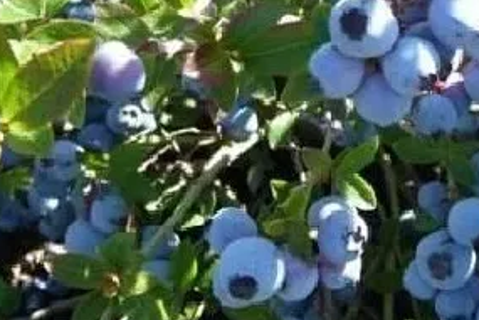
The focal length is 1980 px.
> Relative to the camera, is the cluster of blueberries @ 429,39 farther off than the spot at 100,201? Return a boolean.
false
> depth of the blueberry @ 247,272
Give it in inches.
15.9
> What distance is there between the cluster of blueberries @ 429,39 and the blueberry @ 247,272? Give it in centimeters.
6.1
